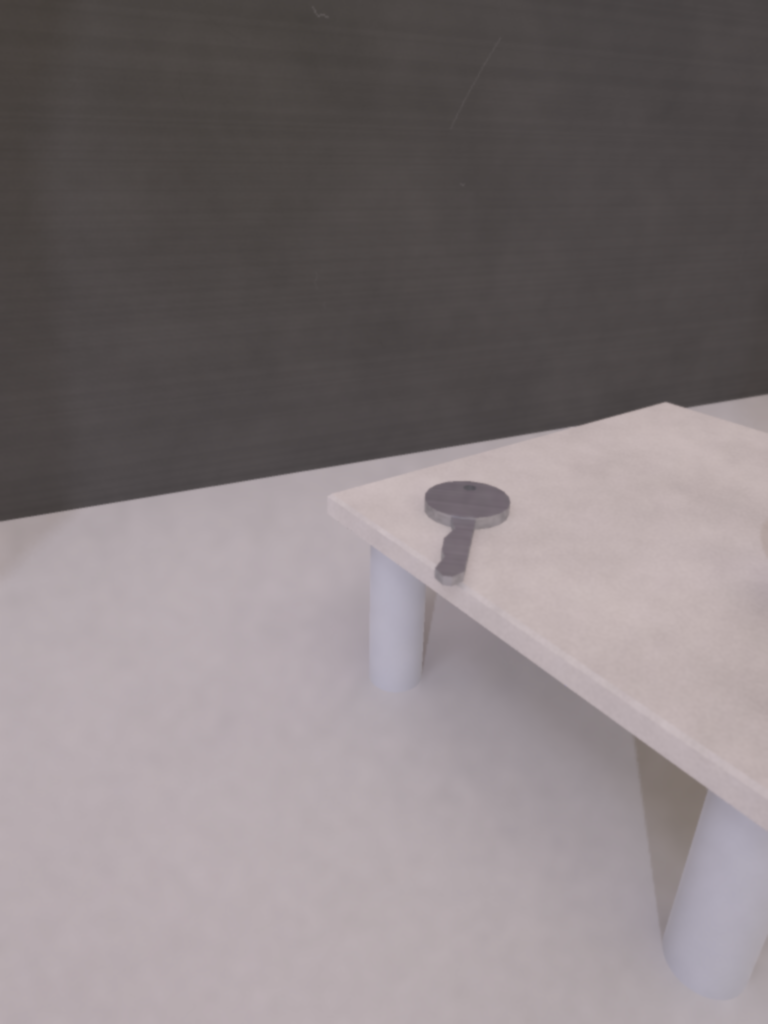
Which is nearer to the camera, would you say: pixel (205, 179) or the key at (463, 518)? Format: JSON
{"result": "key at (463, 518)"}

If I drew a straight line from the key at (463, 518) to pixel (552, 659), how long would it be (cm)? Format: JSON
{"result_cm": 5.6}

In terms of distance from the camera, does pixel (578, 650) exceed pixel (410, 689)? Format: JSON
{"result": false}

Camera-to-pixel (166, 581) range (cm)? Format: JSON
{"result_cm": 30.0}

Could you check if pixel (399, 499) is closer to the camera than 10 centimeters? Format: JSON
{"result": false}

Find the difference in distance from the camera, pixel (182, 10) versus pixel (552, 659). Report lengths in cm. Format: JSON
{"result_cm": 13.9}

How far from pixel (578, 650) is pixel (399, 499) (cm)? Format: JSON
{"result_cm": 8.2}

